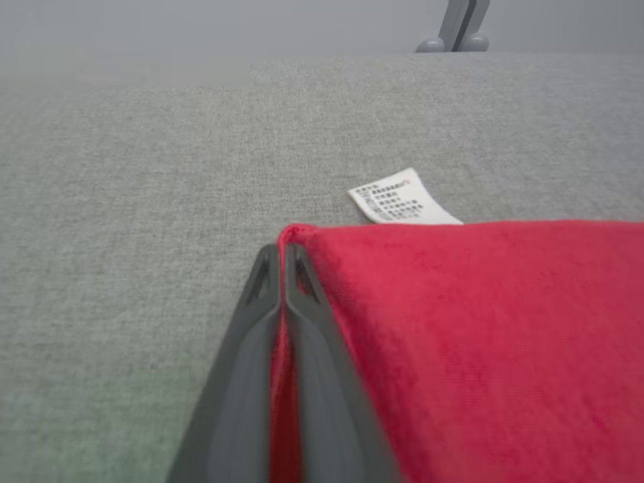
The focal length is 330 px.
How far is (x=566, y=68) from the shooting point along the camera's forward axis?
0.189 m

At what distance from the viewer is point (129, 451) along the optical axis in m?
0.072

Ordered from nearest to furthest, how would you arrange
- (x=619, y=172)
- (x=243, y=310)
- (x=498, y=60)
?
(x=243, y=310), (x=619, y=172), (x=498, y=60)

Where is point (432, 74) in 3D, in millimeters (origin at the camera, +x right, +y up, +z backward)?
(59, 90, -179)

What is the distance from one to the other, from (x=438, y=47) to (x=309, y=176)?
44.8cm

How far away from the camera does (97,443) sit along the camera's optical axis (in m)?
0.073

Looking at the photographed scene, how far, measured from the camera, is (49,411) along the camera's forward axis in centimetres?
7.5

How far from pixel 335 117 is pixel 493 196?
0.074 m

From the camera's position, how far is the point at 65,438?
7.3 centimetres

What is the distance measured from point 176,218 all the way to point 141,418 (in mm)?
63

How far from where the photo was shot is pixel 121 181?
0.121 m

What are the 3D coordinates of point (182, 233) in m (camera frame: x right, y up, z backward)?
(-0.048, 0.003, -0.108)

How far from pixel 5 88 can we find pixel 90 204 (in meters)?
0.134

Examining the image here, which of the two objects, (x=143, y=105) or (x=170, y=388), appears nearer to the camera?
(x=170, y=388)

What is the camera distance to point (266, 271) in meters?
0.090

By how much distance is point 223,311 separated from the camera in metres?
0.092

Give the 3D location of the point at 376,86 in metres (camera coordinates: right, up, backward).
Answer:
(0.028, 0.079, -0.169)

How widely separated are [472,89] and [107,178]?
0.175 meters

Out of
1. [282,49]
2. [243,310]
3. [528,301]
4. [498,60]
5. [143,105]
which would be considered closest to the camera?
[243,310]

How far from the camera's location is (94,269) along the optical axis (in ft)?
0.322

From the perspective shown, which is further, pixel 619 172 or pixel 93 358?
pixel 619 172

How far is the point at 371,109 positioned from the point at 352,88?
21 millimetres
